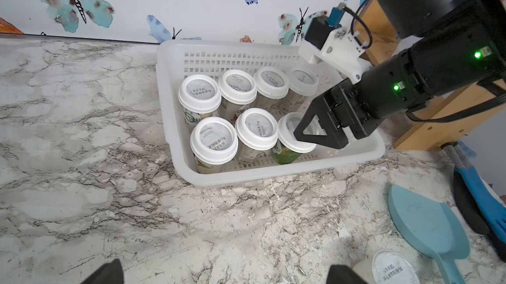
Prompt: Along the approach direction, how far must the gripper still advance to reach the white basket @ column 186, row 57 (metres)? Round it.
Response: about 0.36 m

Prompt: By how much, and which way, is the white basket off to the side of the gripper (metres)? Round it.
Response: left: 0.07 m

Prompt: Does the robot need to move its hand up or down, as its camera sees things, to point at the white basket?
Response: up

